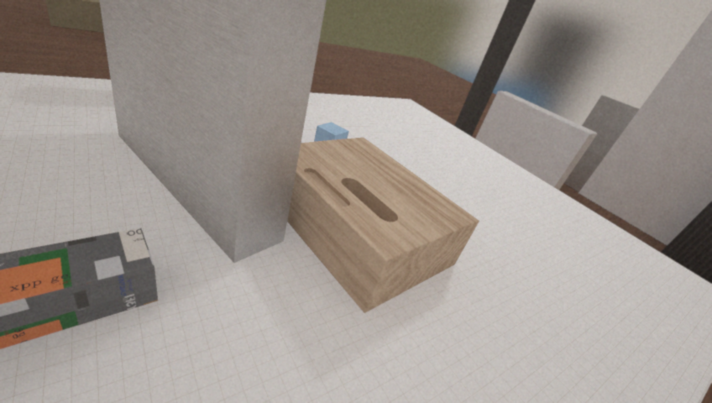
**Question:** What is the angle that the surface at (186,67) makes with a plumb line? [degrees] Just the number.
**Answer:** 0

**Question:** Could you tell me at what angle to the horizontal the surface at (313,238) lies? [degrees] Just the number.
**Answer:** 90

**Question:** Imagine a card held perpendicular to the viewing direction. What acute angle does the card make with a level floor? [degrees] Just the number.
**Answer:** 58

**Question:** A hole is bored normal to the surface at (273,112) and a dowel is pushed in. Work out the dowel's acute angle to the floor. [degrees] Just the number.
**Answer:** 0

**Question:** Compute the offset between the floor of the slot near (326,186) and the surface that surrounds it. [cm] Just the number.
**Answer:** 0.3

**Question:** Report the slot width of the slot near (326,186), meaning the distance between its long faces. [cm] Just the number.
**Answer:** 1.0

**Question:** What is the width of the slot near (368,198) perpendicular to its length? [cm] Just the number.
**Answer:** 1.6

